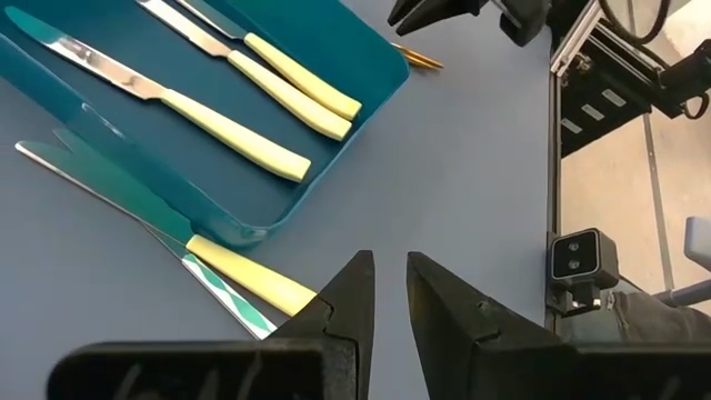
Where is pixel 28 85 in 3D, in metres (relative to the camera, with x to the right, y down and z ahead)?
(-0.184, -0.066, 0.199)

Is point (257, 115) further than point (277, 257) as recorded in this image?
Yes

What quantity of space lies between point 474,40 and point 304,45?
0.872 feet

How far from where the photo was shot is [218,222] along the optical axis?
196mm

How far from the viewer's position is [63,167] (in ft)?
0.67

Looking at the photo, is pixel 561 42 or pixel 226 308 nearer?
pixel 226 308

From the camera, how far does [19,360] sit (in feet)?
0.55

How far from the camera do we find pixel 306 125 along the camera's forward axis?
288 millimetres

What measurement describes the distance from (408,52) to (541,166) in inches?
7.63

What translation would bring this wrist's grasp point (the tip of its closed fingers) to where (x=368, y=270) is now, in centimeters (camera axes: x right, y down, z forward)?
(-0.8, -0.2, -1.9)

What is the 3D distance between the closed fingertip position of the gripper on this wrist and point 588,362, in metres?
0.07

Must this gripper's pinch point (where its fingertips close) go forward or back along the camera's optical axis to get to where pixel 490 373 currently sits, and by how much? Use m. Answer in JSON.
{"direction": "back", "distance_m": 0.054}

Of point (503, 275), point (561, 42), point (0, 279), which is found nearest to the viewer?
point (0, 279)

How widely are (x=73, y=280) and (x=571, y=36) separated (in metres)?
0.63

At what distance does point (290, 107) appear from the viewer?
27.9 cm

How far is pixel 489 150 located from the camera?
0.37 m

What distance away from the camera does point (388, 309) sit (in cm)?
25.5

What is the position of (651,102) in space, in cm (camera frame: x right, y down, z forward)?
(47.5, -16.3, 57.8)

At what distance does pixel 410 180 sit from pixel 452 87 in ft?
0.48

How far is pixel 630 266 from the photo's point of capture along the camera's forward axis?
5.001 feet

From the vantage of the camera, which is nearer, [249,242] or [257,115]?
[249,242]

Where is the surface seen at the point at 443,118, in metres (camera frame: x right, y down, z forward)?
(0.086, -0.086, 0.362)

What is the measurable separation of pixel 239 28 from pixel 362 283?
0.936 feet

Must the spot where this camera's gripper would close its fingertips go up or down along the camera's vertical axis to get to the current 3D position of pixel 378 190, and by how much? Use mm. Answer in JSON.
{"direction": "up", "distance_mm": 29}

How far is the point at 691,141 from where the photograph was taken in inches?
93.33

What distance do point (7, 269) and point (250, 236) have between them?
12.0 centimetres

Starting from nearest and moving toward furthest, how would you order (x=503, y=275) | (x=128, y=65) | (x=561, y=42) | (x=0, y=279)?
(x=0, y=279) < (x=128, y=65) < (x=503, y=275) < (x=561, y=42)
